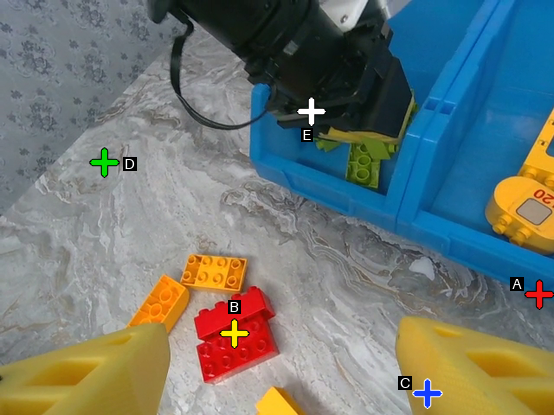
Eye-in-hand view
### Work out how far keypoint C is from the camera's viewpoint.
7.6 centimeters

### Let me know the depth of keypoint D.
47.9 centimeters

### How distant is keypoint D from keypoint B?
33.4 centimeters

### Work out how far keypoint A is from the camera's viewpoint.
23.8 centimeters

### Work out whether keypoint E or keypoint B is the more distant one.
keypoint B

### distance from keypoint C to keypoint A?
22.3 centimeters

